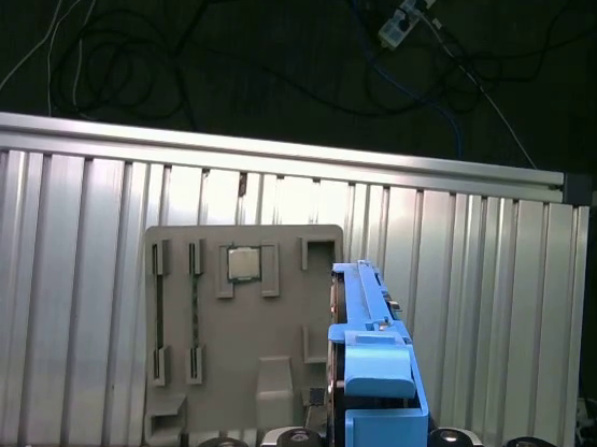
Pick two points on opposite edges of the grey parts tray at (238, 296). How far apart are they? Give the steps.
Physical size ≈ 21.5 cm
Edge pixels: (243, 225), (244, 427)
Size in pixels = √((244 − 243)² + (427 − 225)²) = 202 px
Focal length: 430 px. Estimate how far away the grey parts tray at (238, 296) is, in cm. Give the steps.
Distance from the camera = focal length × physical size / size in pixels = 430 × 21.5 / 202 = 45.8 cm
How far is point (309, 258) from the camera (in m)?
0.46
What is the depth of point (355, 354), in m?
0.11
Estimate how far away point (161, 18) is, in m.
1.25
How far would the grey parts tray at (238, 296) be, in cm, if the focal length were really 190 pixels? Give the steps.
Distance from the camera = focal length × physical size / size in pixels = 190 × 21.5 / 202 = 20.2 cm
